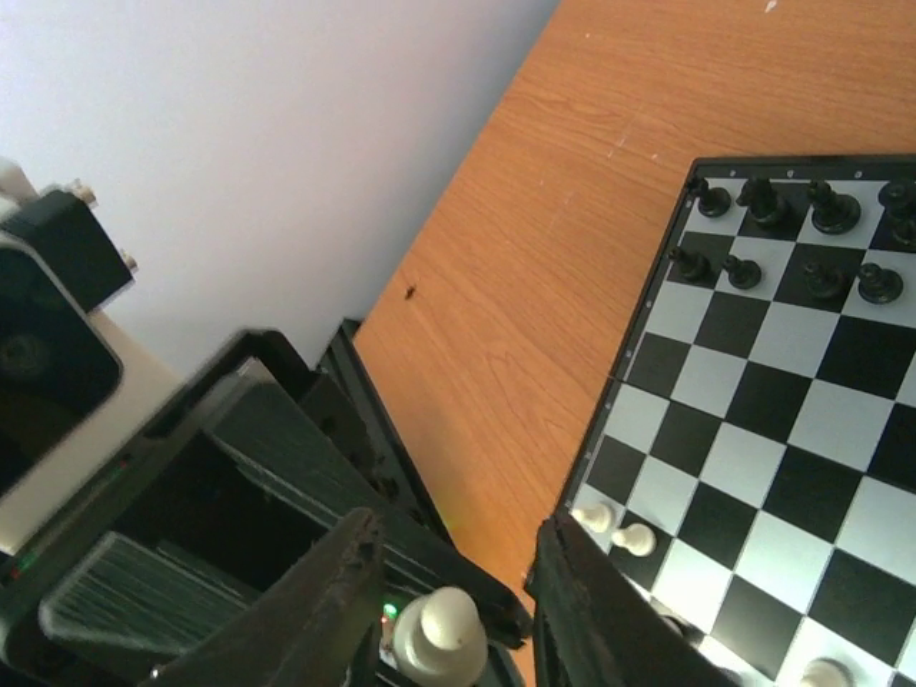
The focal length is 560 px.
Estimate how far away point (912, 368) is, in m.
0.23
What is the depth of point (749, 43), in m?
0.34
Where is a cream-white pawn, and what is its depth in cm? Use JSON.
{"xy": [440, 637], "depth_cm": 8.2}
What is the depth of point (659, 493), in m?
0.29
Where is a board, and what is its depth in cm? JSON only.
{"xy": [752, 435], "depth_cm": 26.5}
